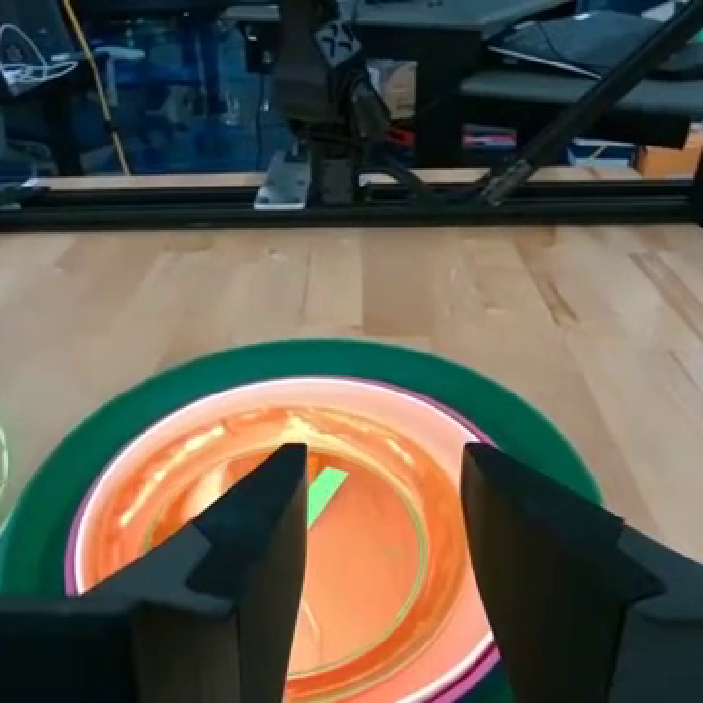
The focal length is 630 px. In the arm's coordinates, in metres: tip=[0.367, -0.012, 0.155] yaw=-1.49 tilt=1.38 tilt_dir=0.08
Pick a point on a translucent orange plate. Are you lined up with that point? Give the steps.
Translucent orange plate: pixel (358, 510)
Spot straight below the gripper: below the picture
Error right in the picture ≈ 0.003 m
Error up in the picture ≈ 0.121 m
Picture right, in the arm's axes = (cos(yaw), sin(yaw)) = (cos(-1.49), sin(-1.49)) = (0.081, -0.997)
Picture up, in the arm's axes = (-sin(yaw), cos(yaw)) = (0.997, 0.081)
Move = error right × picture right + error up × picture up = 0.003 × (0.081, -0.997) + 0.121 × (0.997, 0.081) = (0.121, 0.007) m
Target = tip + move = (0.367, -0.012) + (0.121, 0.007) = (0.488, -0.005) m
Length of the move = √(0.121² + 0.007²) = 0.121 m
Lined up (within 0.02 m)? 0.121 ≥ 0.02, so no
